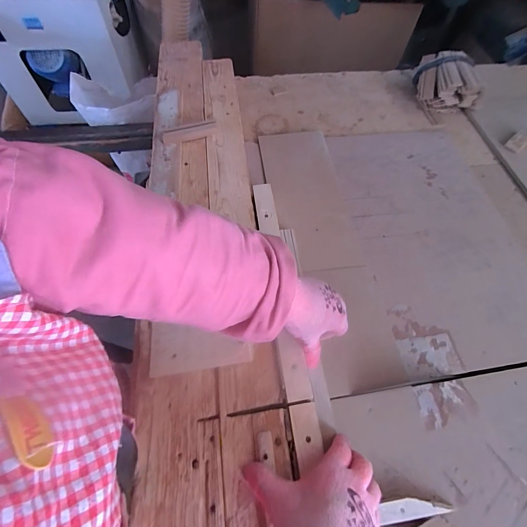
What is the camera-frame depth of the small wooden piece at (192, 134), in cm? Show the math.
Opposite edges: (161, 139), (216, 127)
Physical size parallel to the image plane ≈ 11.0 cm
Apparent size = √((216 − 161)² + (139 − 127)²) = 56 px
Focal length ≈ 320 px
Distance from the camera = focal length × physical size ÷ apparent size = 320 × 11.0 ÷ 56 = 62.9 cm
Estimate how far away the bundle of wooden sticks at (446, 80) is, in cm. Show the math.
Opposite edges: (412, 81), (480, 82)
Physical size parallel to the image plane ≈ 16.4 cm
Apparent size = √((480 − 412)² + (82 − 81)²) = 68 px
Distance from the camera = focal length × physical size ÷ apparent size = 320 × 16.4 ÷ 68 = 77.2 cm
